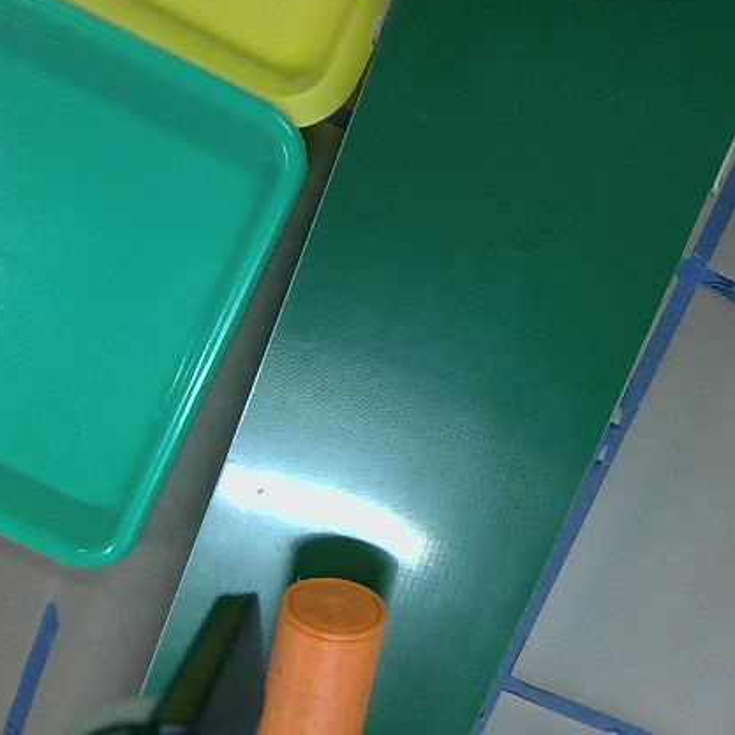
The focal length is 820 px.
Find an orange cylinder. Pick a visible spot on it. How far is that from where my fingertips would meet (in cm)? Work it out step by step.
Where the fingertips would meet: at (504, 607), depth: about 16.0 cm
Orange cylinder: at (332, 619), depth: about 34.7 cm
Ahead = object depth - fingertip depth = 34.7 - 16.0 = 18.7 cm
Right of the fingertips: about -5.9 cm
Down from the fingertips: about 7.3 cm
Distance = sqrt(ahead^2 + right^2 + down^2) = sqrt(18.7^2 + (-5.9)^2 + 7.3^2) = 20.9 cm
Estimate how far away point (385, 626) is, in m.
0.353
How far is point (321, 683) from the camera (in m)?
0.344
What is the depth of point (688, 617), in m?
0.446
